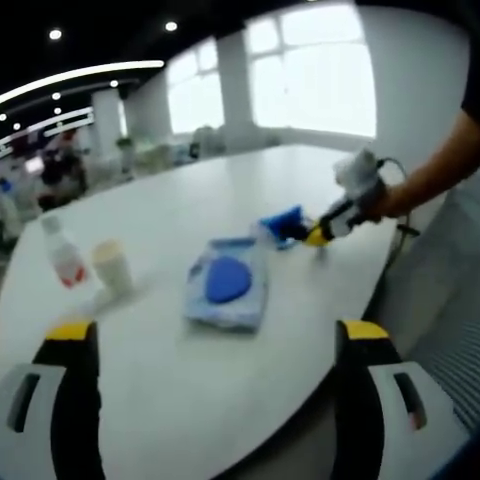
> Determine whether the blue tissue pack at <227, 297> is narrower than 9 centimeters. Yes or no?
no
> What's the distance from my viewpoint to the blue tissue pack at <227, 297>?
31.0 centimeters
